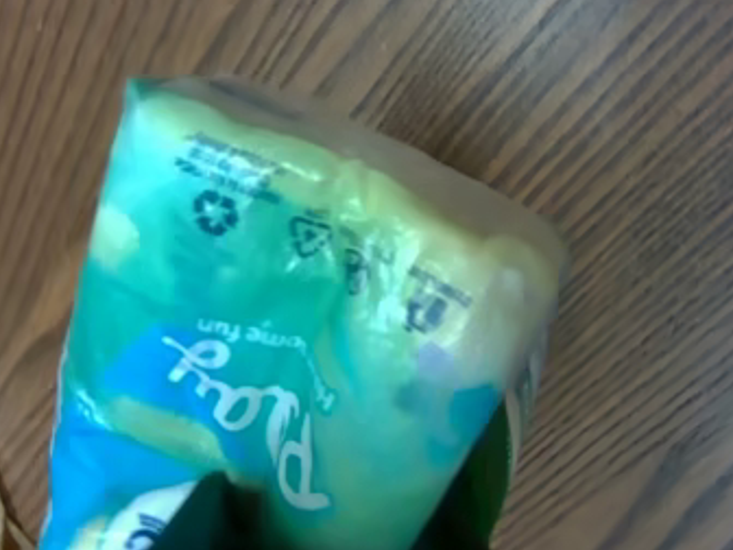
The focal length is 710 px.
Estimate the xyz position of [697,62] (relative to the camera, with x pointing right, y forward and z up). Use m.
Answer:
(0.071, 0.152, 0.046)

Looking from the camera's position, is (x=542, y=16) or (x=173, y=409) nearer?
(x=173, y=409)

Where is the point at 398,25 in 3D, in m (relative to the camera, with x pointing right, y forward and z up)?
(0.008, 0.170, 0.060)

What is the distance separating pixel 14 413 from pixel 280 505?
0.688 ft

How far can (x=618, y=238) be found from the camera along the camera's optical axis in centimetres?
16.7

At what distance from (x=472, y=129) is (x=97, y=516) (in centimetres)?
12.0

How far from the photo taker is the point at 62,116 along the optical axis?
0.209 m

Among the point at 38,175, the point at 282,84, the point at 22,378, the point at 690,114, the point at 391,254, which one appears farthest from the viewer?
the point at 22,378

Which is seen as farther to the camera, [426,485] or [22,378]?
[22,378]

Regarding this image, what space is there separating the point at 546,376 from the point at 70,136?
0.154 m

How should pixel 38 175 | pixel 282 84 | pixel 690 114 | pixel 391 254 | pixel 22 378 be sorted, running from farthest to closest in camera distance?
pixel 22 378, pixel 38 175, pixel 282 84, pixel 690 114, pixel 391 254

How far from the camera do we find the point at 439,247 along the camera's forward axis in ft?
0.227

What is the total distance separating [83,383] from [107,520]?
19mm

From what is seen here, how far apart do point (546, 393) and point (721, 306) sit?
0.046m

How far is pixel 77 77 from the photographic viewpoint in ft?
0.668

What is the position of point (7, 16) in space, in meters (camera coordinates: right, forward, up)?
(-0.108, 0.206, 0.078)

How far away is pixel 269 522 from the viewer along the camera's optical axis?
8.2 cm

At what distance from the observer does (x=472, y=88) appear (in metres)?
0.168

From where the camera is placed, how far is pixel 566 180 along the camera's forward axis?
6.58 inches

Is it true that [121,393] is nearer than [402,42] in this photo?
Yes

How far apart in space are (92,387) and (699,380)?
142 millimetres

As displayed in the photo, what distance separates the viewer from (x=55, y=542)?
95 mm

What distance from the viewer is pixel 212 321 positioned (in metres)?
0.077
